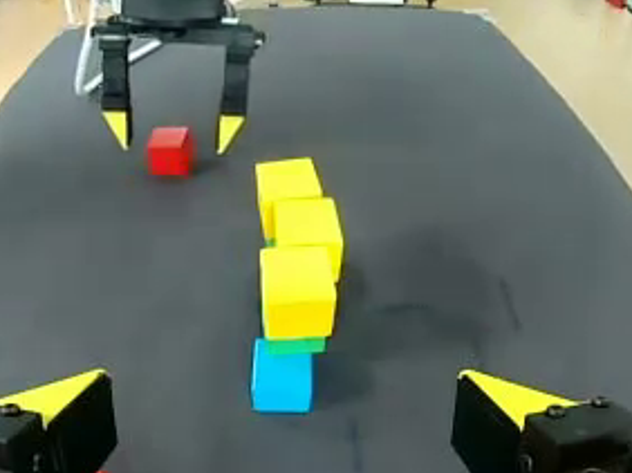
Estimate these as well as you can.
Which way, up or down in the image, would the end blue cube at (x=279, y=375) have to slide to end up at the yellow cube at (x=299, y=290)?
up
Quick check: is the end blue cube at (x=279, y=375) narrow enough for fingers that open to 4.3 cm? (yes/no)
yes
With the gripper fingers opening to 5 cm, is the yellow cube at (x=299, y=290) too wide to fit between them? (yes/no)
no
